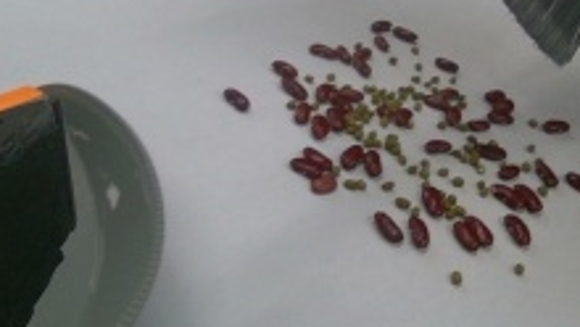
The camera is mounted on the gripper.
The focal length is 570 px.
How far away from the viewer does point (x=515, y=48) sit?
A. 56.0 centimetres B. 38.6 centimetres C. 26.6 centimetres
B. 38.6 centimetres
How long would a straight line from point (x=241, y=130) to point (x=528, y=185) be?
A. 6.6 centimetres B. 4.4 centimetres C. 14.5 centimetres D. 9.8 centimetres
C. 14.5 centimetres
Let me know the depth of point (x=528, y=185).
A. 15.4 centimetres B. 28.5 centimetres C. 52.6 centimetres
B. 28.5 centimetres
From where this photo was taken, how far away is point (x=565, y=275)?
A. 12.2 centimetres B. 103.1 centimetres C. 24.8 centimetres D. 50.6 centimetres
C. 24.8 centimetres
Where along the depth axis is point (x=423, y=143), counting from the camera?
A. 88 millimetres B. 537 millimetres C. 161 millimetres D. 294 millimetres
D. 294 millimetres
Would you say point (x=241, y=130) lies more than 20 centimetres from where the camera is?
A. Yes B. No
A. Yes
